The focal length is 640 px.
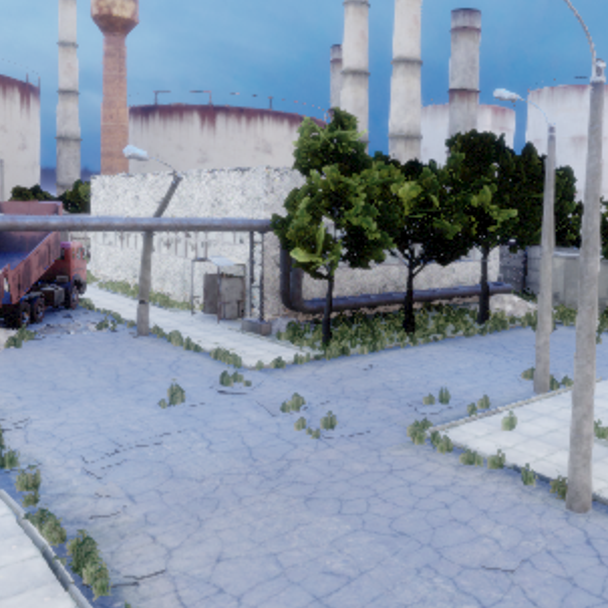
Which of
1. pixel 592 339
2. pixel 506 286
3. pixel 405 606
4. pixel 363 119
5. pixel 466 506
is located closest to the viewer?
pixel 405 606

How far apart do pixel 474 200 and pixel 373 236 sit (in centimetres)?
562

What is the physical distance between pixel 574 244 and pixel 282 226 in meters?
29.2

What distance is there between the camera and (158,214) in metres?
29.1

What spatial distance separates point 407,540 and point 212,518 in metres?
3.80

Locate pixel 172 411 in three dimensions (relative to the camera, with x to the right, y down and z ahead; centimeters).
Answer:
(-356, 300, 2001)

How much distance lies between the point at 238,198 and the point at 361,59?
2845cm

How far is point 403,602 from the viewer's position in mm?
10086

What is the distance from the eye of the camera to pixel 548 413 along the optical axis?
61.1ft

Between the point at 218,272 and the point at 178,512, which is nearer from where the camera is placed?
the point at 178,512

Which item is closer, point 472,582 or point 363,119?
point 472,582

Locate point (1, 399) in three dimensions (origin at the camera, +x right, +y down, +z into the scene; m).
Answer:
(-8.67, 2.70, 21.73)

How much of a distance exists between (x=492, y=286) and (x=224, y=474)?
1133 inches

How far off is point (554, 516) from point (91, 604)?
26.7ft

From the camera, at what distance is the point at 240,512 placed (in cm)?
1344

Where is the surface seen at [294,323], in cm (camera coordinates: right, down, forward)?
(-21, 82, 3202)

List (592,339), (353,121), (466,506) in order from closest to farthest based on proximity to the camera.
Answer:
(592,339) < (466,506) < (353,121)

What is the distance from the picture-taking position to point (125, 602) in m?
10.0

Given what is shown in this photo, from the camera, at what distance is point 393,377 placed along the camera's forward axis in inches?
914

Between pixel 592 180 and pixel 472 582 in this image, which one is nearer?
pixel 472 582

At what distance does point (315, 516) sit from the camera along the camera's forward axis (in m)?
13.1

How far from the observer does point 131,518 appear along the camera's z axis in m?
13.5

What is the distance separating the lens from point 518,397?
20.3 meters
